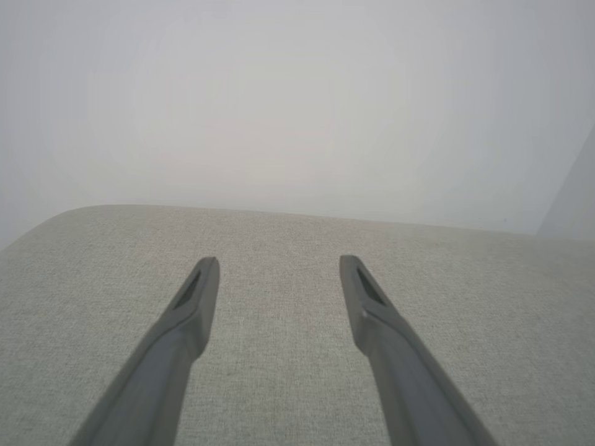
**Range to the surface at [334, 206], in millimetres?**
It's roughly 681 mm from the lens.

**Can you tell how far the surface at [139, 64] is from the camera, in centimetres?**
It's about 52.2 cm away.

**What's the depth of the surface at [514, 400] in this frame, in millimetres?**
Depth: 235 mm.

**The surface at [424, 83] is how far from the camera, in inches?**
The depth is 22.6 in.

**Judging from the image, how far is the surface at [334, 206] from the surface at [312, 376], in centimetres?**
approx 48.0 cm

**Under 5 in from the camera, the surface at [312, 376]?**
no

